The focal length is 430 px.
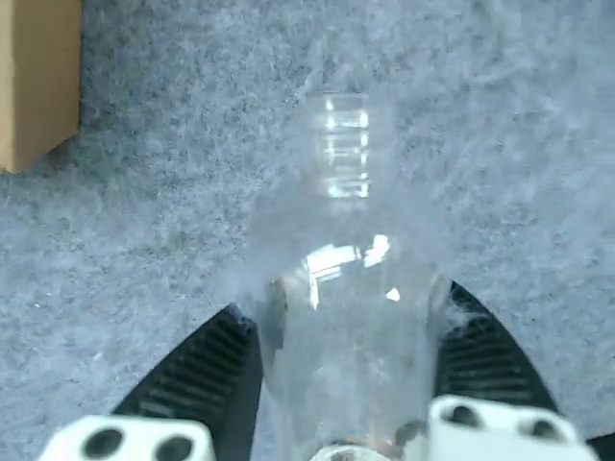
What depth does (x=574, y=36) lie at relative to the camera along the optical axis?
0.136 m

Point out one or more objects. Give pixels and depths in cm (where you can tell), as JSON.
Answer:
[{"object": "cardboard box", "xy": [38, 78], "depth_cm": 11.7}, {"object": "clear bottle", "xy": [338, 221]}]

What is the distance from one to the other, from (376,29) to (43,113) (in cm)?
10.2

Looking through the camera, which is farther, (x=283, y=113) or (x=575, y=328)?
(x=575, y=328)

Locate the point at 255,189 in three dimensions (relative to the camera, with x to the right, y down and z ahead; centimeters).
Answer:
(-1.9, -1.5, 16.2)

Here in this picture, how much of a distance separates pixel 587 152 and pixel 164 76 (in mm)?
148

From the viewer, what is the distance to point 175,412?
8.3 centimetres

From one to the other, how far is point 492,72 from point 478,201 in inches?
1.79

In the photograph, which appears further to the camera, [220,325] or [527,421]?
[220,325]

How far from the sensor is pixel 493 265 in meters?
0.174

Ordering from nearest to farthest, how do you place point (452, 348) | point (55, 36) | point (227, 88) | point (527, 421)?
point (527, 421), point (452, 348), point (55, 36), point (227, 88)

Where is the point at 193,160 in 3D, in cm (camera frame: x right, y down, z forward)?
(-4.1, -2.5, 15.7)

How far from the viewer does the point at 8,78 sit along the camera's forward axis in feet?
0.345

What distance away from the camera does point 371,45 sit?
139mm

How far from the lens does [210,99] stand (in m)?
0.148

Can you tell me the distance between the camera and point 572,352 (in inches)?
7.69

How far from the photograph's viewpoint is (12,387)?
212mm

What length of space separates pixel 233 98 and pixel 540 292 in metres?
0.145
